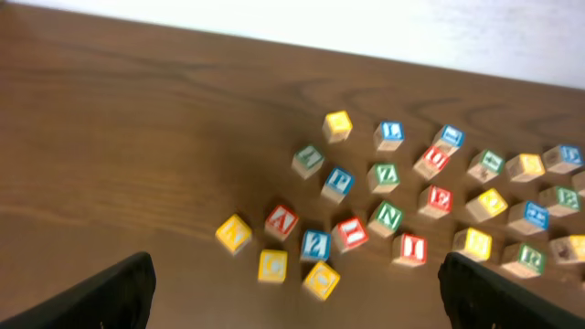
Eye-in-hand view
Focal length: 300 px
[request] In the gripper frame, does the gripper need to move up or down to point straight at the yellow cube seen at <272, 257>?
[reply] down
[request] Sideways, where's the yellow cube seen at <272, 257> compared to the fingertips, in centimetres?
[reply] left by 2.4 cm
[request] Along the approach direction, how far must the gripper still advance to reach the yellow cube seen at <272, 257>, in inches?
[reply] around 7.2 in
